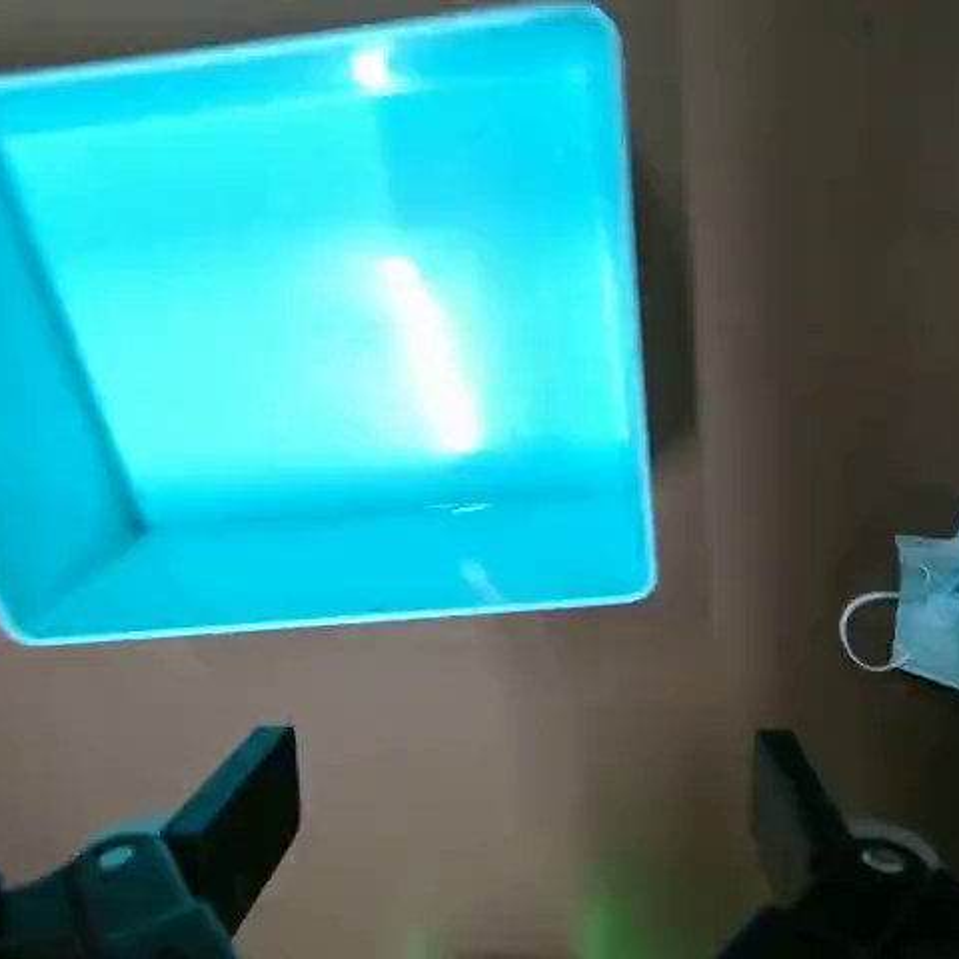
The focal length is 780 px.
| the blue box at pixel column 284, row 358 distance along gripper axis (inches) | 10.7 |
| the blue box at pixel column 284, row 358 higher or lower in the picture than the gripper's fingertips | higher |
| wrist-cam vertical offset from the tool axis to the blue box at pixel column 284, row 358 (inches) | up 3.5 |
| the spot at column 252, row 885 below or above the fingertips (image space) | below |
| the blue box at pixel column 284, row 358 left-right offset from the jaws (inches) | left 5.9 |
